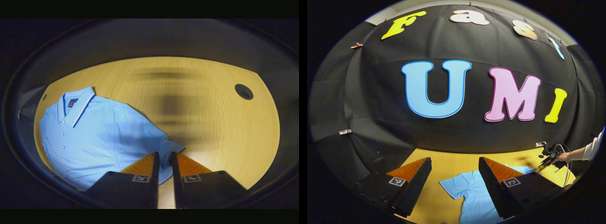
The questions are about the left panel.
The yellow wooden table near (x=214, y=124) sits 14 centimeters from the camera.
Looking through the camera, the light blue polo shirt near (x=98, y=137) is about 16 centimeters away.
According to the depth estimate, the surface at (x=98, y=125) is 17 centimeters from the camera.
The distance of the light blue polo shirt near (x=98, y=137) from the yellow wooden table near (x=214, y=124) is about 20 centimeters.
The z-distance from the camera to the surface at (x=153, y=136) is 15 centimeters.
